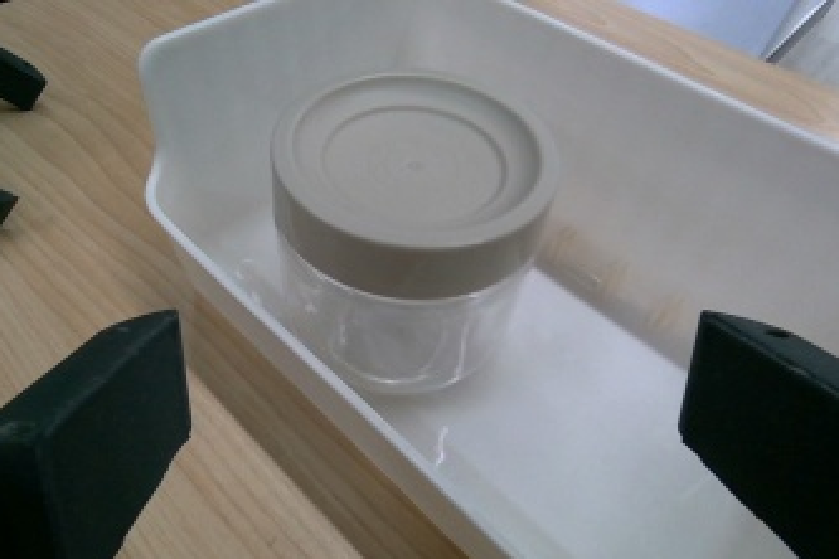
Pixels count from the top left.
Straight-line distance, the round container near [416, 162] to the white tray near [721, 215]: 4.4 inches.
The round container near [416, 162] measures 2.6 inches across.
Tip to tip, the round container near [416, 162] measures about 4.1 inches.
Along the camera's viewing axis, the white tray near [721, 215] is 7.3 inches out.
